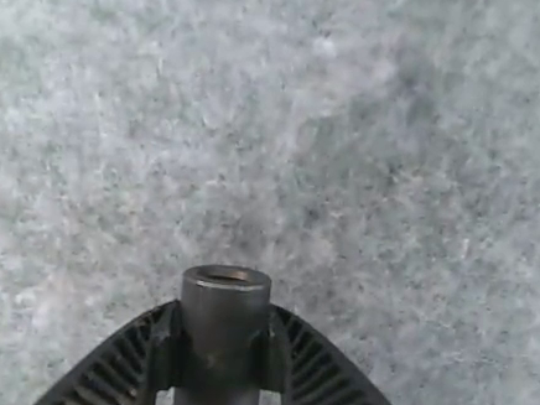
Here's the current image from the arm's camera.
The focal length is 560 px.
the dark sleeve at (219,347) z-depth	11.4 centimeters
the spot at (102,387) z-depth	9.6 centimeters
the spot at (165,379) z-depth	11.2 centimeters
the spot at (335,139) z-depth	13.7 centimeters
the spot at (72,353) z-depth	13.4 centimeters
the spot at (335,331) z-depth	14.0 centimeters
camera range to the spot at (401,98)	13.8 centimeters
